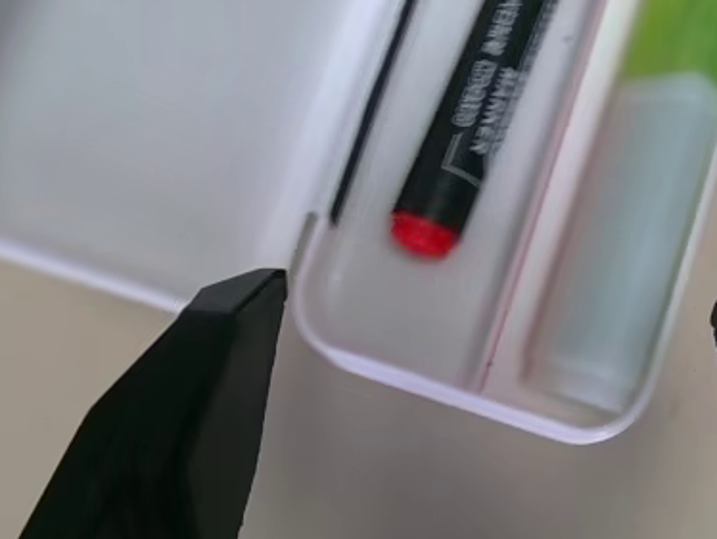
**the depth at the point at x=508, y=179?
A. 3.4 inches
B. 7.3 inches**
B.

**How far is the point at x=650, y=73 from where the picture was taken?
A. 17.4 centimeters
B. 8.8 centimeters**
A.

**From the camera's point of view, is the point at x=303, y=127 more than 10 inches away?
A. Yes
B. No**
B.

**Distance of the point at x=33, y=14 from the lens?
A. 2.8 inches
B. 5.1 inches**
B.

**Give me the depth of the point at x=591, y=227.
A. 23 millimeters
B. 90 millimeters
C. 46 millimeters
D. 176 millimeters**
D.

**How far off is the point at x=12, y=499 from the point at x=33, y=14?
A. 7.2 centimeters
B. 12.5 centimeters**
B.

